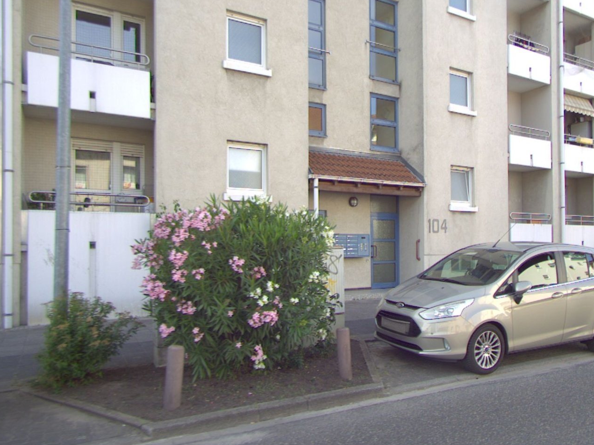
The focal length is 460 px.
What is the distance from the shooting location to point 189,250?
4832mm

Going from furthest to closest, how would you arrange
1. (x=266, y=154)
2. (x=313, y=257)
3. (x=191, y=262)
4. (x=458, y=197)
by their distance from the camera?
(x=458, y=197)
(x=266, y=154)
(x=313, y=257)
(x=191, y=262)

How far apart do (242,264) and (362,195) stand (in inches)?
340

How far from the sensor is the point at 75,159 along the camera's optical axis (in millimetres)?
10230

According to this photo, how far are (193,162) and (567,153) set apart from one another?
1318 cm

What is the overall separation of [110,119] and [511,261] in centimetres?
806

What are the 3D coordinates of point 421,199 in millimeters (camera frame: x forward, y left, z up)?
(12684, -3470, 620)

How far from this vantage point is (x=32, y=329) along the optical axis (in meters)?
8.15

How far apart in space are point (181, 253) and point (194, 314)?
0.83 m

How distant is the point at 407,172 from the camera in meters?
12.8

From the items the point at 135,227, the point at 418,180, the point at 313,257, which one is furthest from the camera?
the point at 418,180

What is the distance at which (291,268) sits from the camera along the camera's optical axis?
514 cm

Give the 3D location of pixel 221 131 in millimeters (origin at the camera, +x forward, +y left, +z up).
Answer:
(10094, 1613, 1883)

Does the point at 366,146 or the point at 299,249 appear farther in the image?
the point at 366,146

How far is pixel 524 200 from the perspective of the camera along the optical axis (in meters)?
16.1

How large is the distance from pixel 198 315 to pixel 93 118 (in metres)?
6.25

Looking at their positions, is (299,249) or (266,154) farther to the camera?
(266,154)

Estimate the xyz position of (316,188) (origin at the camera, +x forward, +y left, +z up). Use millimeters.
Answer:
(11168, -472, 796)

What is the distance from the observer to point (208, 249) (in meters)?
4.69

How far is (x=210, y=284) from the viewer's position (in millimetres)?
4795

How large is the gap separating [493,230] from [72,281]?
11.5 meters

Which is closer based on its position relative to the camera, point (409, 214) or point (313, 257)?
point (313, 257)

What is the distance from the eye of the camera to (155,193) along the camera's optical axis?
9438 mm
